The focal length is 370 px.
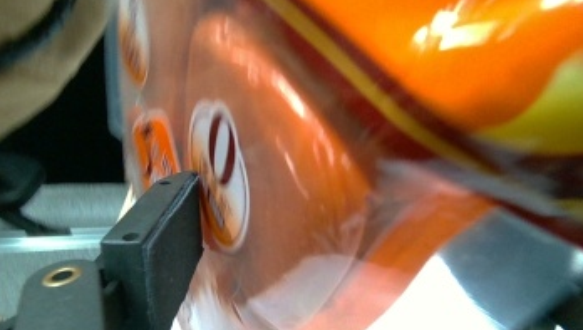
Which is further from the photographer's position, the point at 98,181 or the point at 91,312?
the point at 98,181

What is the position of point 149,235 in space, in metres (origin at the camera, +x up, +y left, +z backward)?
(-0.014, 0.028, -0.072)

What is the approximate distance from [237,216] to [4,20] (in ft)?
0.66

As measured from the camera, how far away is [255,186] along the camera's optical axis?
0.10 metres

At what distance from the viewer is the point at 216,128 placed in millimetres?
106

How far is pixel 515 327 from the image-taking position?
0.07 meters

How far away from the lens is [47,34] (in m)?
0.22

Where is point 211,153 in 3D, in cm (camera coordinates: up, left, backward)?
(0.3, 2.2, -9.9)

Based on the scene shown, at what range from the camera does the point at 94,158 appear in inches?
50.12

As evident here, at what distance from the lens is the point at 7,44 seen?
213 millimetres

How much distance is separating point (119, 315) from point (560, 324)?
8.6 centimetres

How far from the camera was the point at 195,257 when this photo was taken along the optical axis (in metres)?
0.10

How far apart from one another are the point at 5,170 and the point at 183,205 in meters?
0.37

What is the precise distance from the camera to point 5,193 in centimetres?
32.5

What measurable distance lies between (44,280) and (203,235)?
45 millimetres

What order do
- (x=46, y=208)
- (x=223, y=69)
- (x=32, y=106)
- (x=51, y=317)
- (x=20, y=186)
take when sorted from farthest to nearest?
(x=46, y=208) → (x=20, y=186) → (x=32, y=106) → (x=223, y=69) → (x=51, y=317)

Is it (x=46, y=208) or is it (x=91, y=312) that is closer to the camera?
(x=91, y=312)

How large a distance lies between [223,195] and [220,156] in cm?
2.0

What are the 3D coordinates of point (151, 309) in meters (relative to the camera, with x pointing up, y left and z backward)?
(-0.028, 0.028, -0.071)

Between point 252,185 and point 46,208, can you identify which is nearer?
point 252,185

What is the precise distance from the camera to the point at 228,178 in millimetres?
107

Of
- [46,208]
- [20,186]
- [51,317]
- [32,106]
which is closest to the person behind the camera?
[51,317]

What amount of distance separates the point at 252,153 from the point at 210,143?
0.02 m
